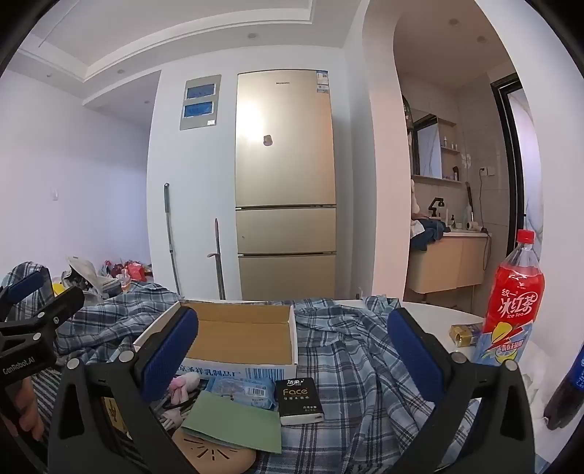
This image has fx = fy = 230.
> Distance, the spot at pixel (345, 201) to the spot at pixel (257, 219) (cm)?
79 centimetres
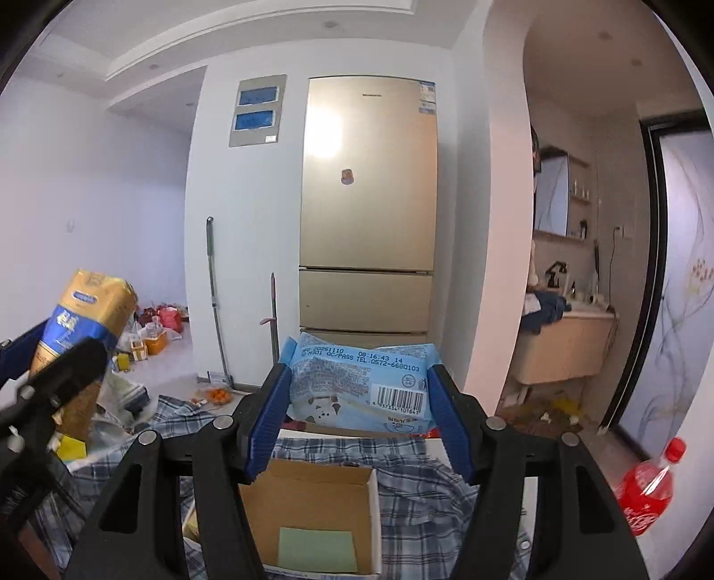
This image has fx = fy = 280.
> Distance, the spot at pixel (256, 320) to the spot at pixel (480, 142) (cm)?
160 centimetres
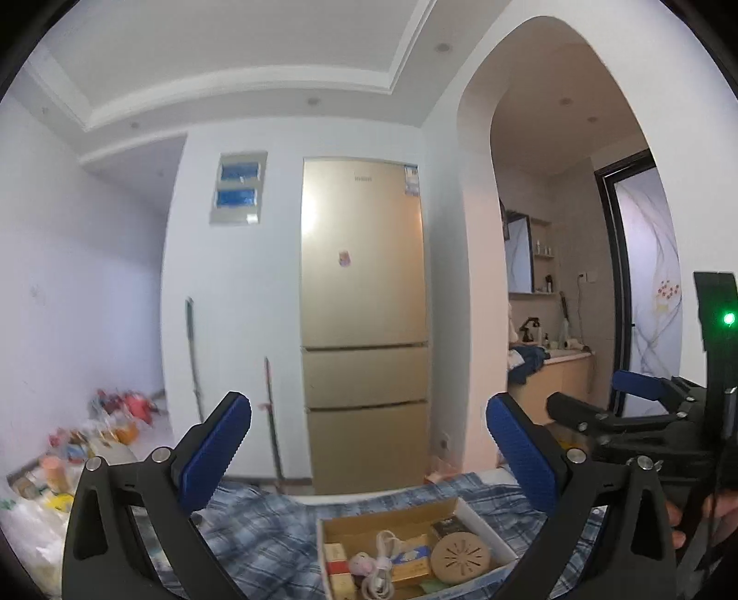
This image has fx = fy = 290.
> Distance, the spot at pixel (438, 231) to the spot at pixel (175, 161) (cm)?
226 centimetres
